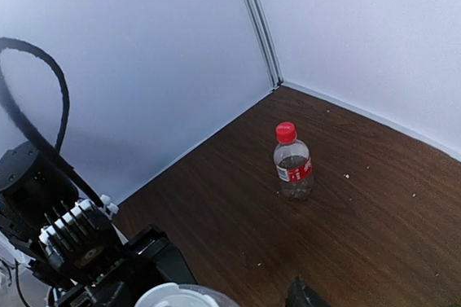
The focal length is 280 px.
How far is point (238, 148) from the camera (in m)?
0.663
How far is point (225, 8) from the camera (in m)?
0.671
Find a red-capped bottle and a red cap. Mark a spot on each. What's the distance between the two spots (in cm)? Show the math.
Red-capped bottle: at (291, 156), depth ≈ 42.5 cm
Red cap: at (286, 129), depth ≈ 40.6 cm
Offset in the image plane ≈ 4.4 cm
Depth offset = 42.5 - 40.6 = 1.9 cm
Total distance = √(offset in the image plane² + depth offset²) = √(4.4² + 1.9²) = 4.8 cm
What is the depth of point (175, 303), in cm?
11.7
